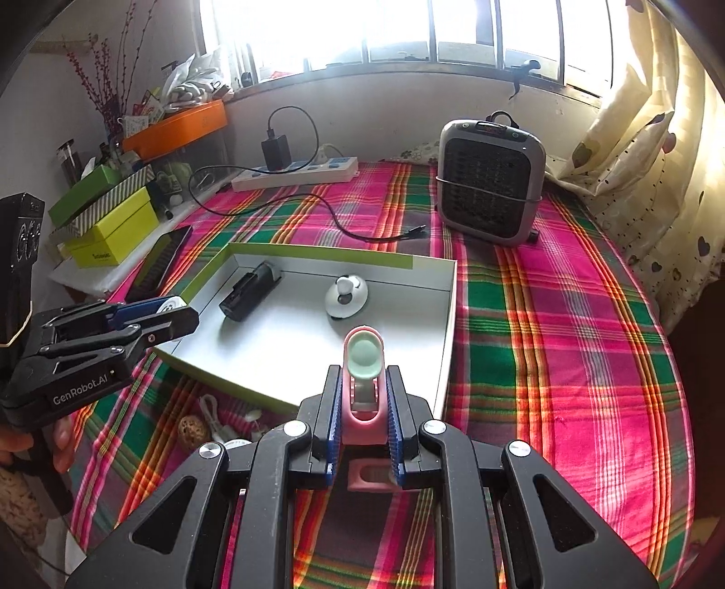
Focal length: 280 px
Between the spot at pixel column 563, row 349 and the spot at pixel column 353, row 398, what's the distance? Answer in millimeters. 191
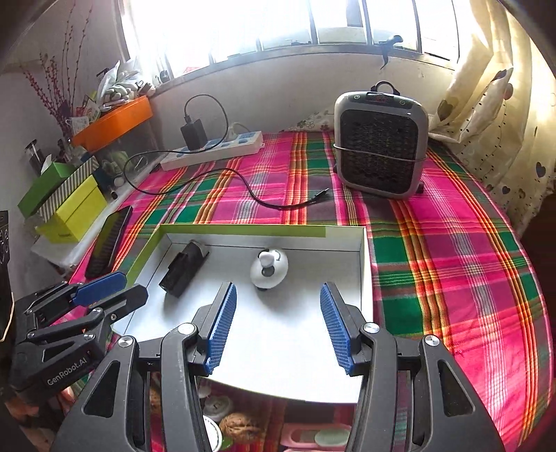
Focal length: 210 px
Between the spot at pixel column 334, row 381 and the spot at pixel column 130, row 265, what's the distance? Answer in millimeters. 291
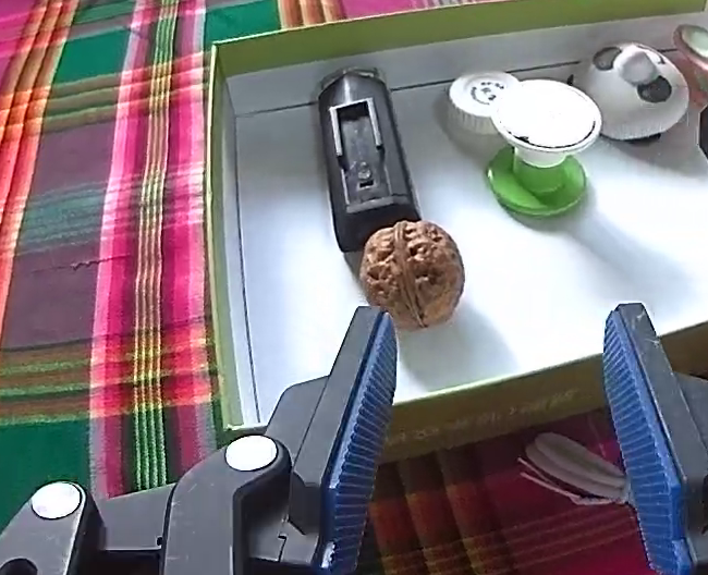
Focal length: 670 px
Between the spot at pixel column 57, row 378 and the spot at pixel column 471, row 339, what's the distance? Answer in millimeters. 127
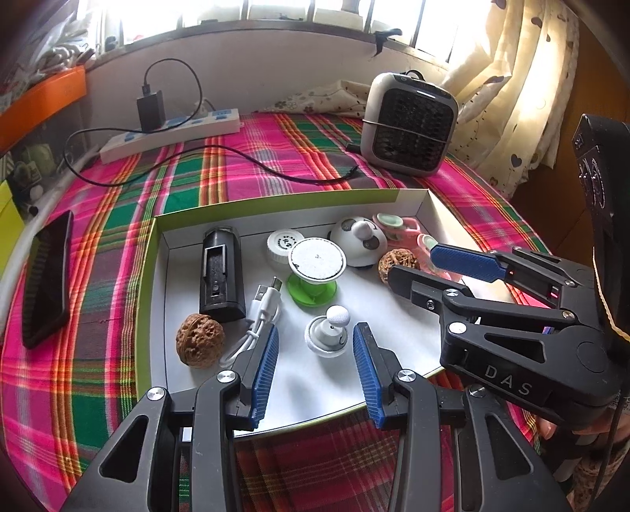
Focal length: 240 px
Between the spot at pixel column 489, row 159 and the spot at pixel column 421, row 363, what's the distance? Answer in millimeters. 866
